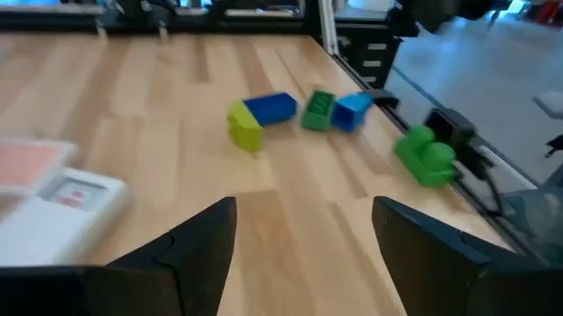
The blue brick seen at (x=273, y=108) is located 25.0cm from the end effector's fingertips.
